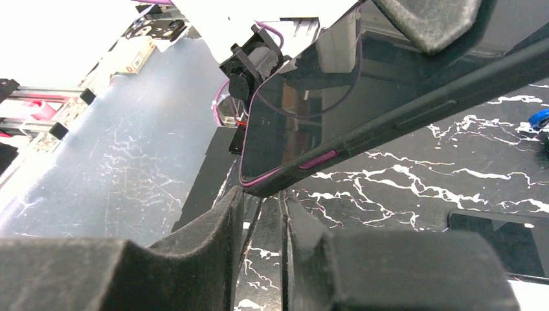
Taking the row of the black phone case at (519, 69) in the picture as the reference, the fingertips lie below it.
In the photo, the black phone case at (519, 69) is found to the right of the gripper.
